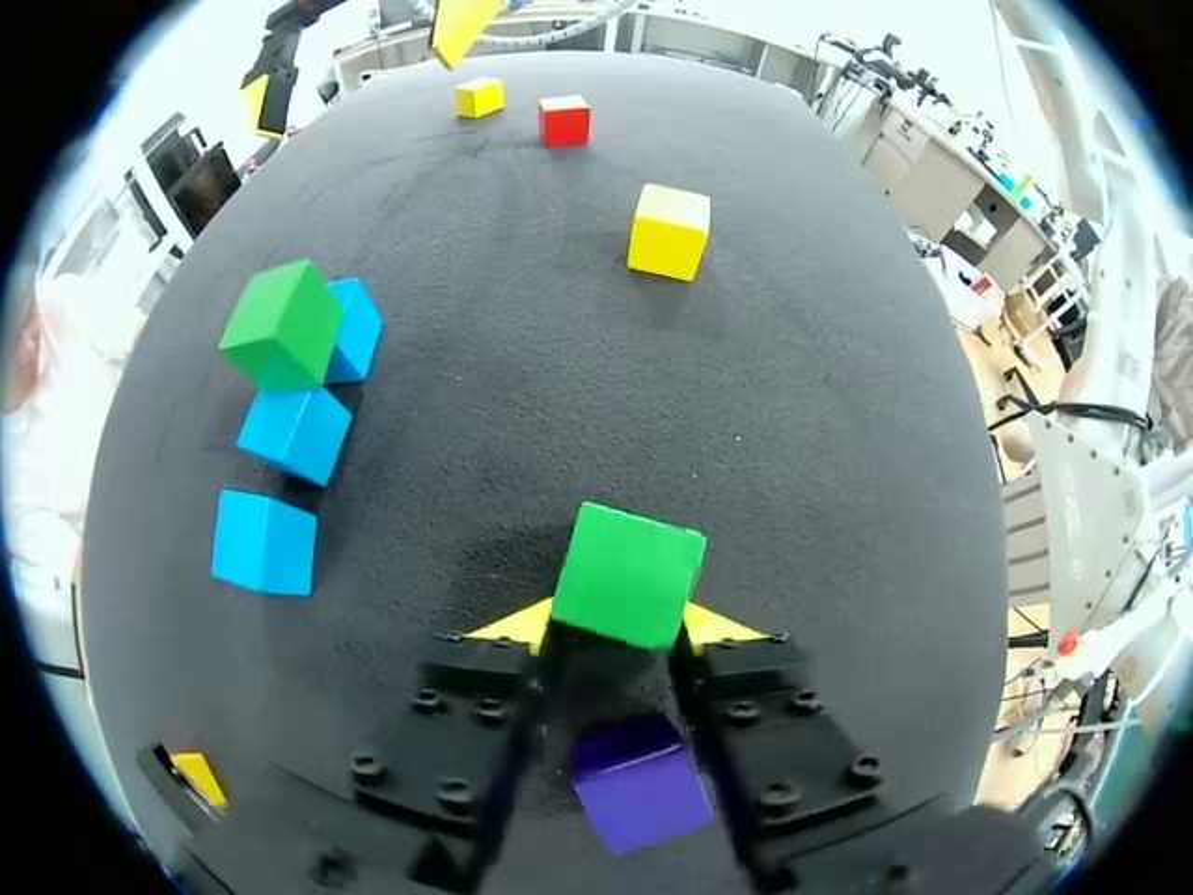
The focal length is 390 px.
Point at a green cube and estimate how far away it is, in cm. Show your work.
Location: (627, 573)
Edge pixels: (565, 559), (688, 596)
Size in pixels = √((688 − 565)² + (596 − 559)²) = 128 px
Actual size ≈ 3.1 cm
Distance from the camera = focal length × actual size / size in pixels = 390 × 3.1 / 128 = 9.4 cm
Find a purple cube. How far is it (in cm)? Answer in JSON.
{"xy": [638, 785], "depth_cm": 7.2}
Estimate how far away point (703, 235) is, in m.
0.137
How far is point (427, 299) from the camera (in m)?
0.149
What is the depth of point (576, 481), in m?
0.128
